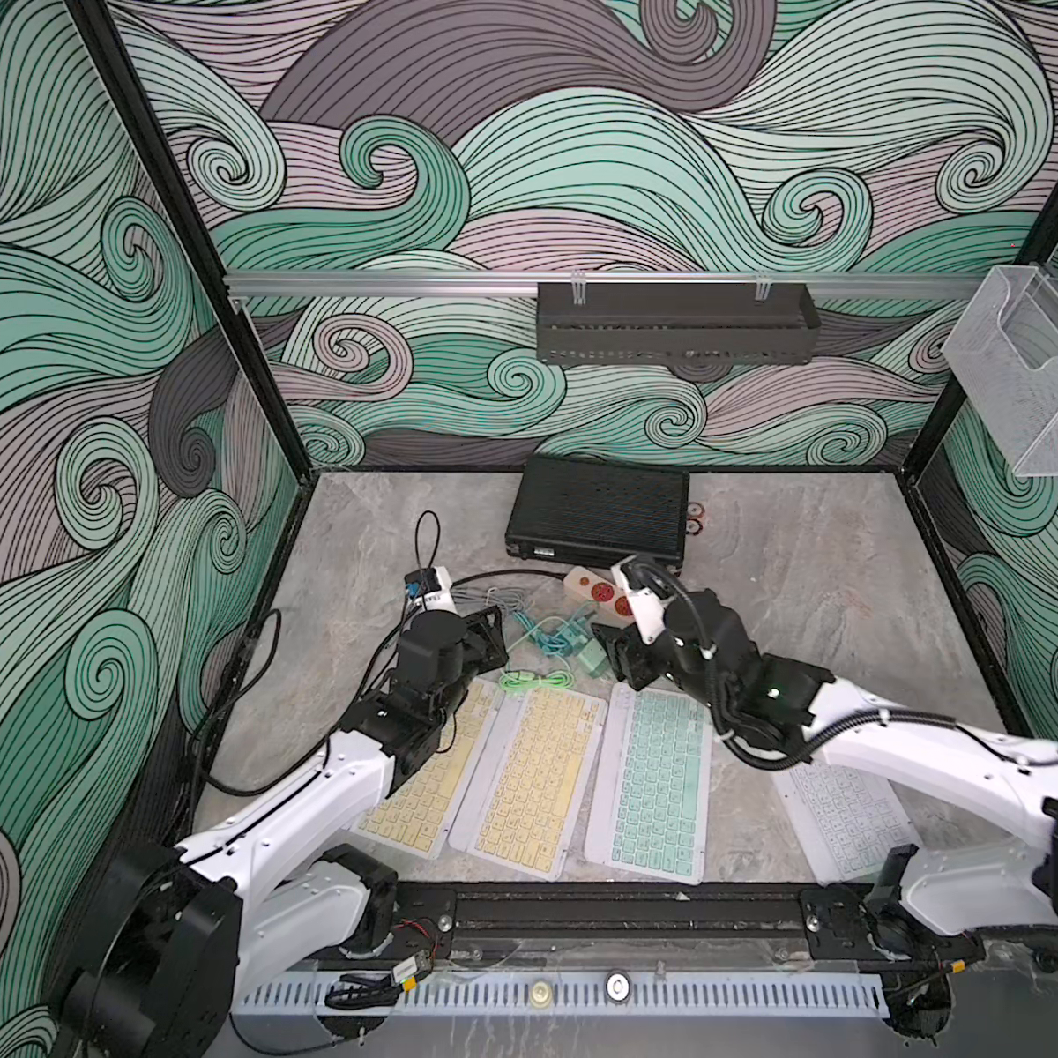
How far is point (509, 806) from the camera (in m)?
0.83
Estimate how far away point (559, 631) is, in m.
0.97
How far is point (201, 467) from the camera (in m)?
0.96
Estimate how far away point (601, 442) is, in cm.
123.8
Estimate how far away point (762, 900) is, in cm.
78.0
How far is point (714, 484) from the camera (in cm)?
121.7
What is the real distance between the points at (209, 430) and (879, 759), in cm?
98.7
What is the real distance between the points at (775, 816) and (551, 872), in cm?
29.6
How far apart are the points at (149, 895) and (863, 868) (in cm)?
75.1
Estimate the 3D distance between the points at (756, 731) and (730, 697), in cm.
3.8
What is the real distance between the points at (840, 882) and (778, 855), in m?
0.07
